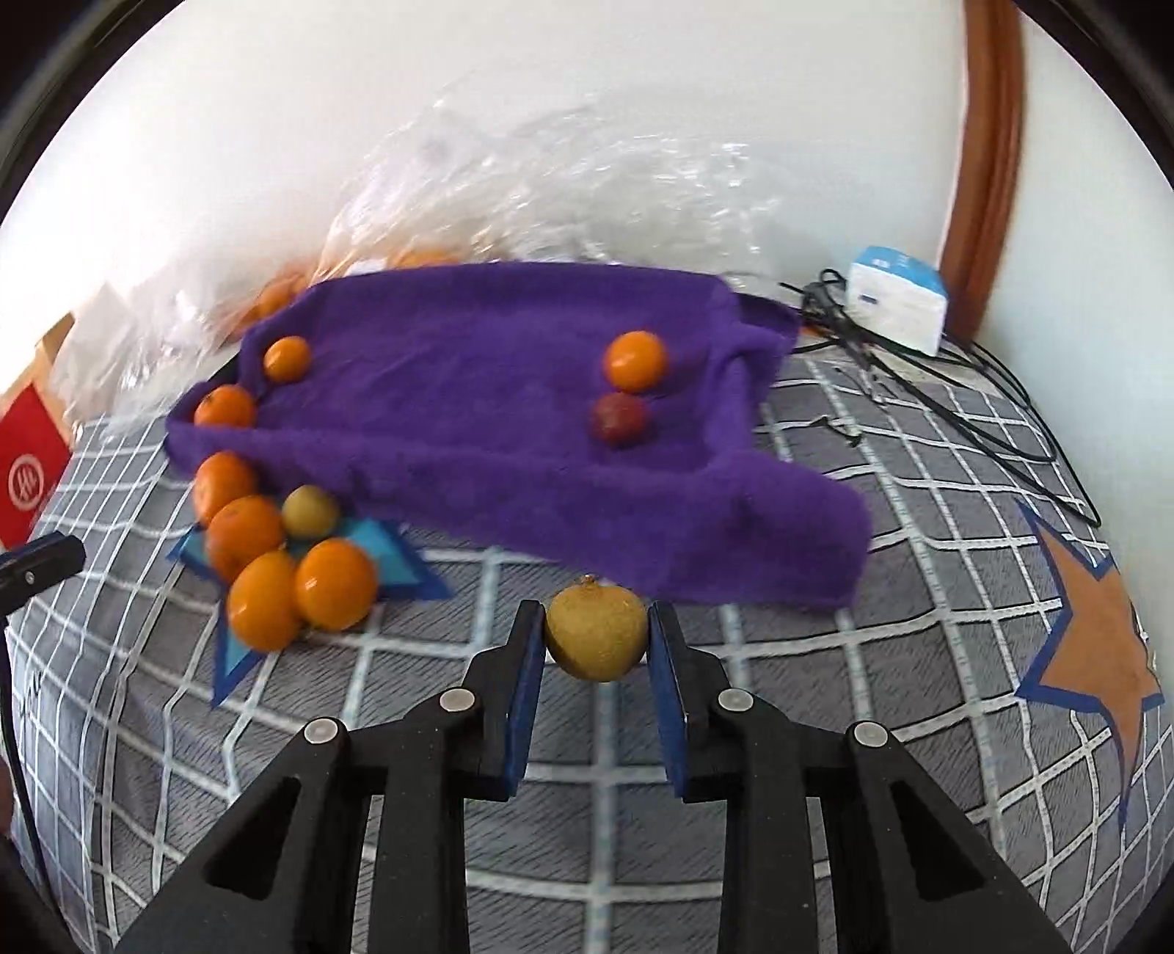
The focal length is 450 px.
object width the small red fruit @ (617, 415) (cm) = 2.5
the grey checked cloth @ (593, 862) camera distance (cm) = 9.5
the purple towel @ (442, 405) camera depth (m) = 0.223
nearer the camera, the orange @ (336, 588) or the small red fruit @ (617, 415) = orange
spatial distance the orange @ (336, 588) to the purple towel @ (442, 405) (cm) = 12.0
